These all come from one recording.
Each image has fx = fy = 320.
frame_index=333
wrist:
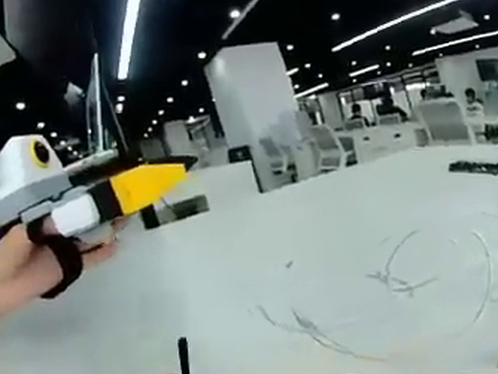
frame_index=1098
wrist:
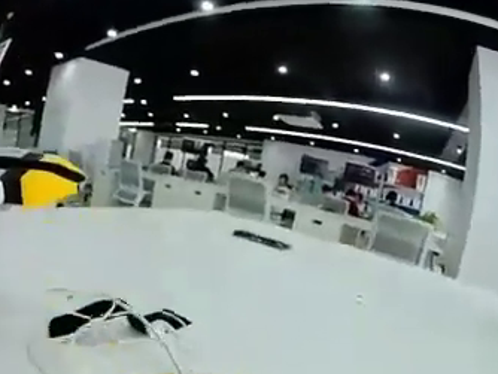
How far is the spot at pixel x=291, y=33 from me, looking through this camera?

3.530 metres

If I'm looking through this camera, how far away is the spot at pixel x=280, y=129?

5.407 metres

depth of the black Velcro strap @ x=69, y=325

0.208 metres

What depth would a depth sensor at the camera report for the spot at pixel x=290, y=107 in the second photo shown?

5.432 metres

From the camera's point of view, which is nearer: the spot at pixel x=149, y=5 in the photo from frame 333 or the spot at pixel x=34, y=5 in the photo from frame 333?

the spot at pixel x=34, y=5 in the photo from frame 333

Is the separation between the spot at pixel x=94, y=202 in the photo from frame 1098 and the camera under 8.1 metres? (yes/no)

yes

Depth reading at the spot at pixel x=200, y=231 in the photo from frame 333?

0.491 metres

